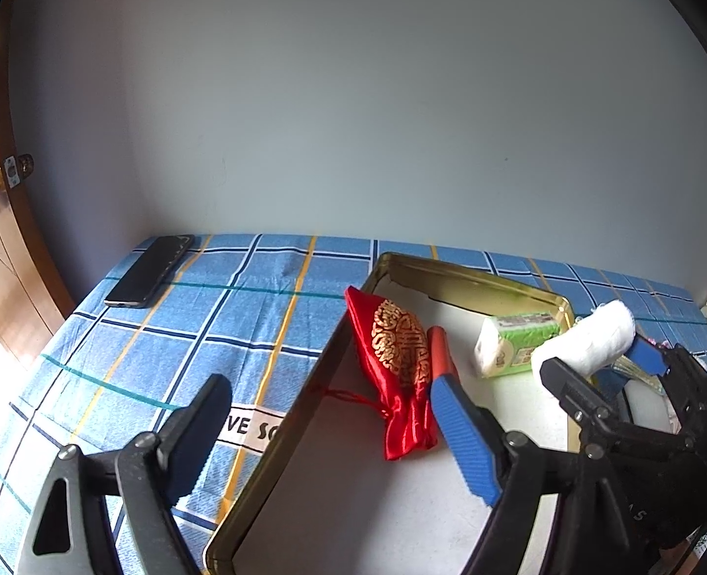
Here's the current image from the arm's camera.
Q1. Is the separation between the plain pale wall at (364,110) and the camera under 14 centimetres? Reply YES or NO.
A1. NO

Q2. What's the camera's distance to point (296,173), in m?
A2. Close to 0.354 metres.

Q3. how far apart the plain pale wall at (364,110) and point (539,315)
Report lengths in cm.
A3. ~28.0 centimetres

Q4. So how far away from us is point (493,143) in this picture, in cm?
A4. Depth: 31.0 centimetres.

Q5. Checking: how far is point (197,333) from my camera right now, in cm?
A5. Estimated at 25.4 centimetres.

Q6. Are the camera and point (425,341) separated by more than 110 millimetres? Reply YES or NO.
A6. YES

